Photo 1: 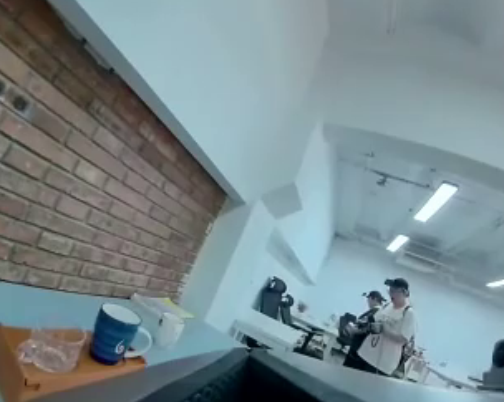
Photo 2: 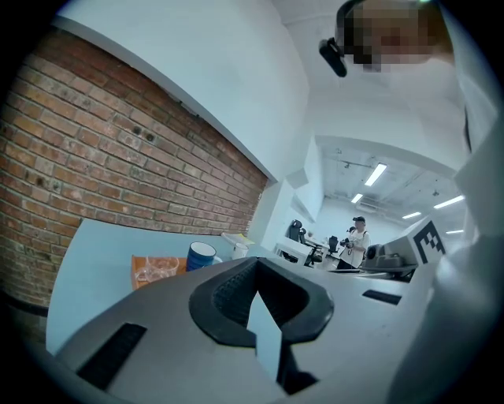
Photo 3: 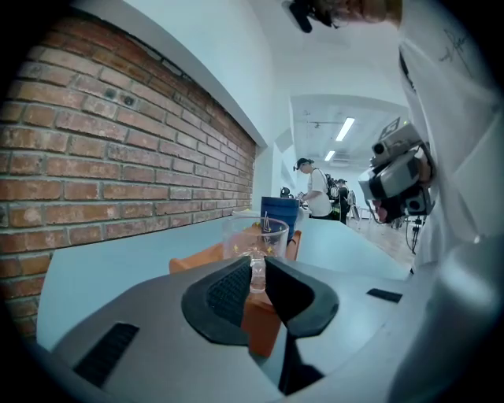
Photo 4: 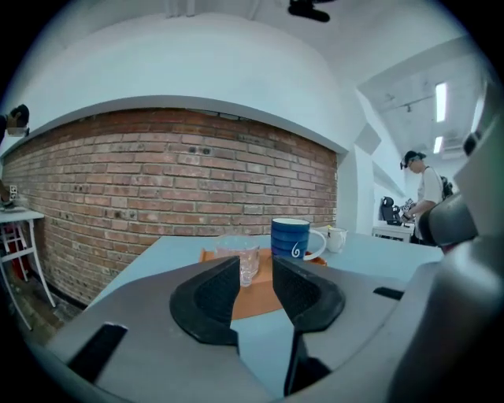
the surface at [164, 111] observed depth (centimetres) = 47
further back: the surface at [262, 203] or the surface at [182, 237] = surface at [262, 203]
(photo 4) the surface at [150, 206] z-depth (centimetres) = 47
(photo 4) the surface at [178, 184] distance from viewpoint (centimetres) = 52
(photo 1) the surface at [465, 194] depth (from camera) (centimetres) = 276
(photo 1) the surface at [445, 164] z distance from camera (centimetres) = 132
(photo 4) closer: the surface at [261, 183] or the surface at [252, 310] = surface at [252, 310]
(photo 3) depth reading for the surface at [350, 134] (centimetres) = 273
